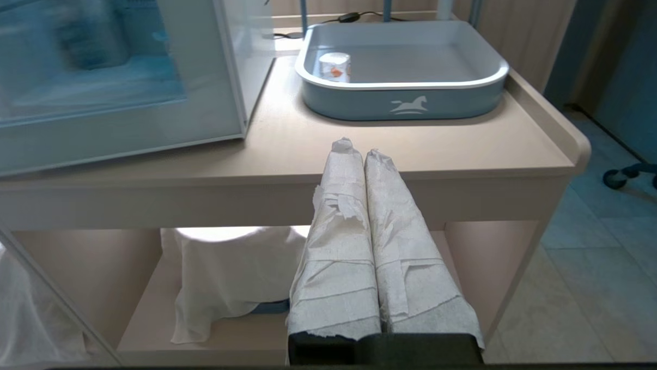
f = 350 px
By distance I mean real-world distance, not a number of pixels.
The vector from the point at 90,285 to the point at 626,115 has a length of 238 centimetres.
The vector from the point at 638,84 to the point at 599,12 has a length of 42 centimetres.
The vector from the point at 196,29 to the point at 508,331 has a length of 125 centimetres.
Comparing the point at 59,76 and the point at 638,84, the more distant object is the point at 638,84.
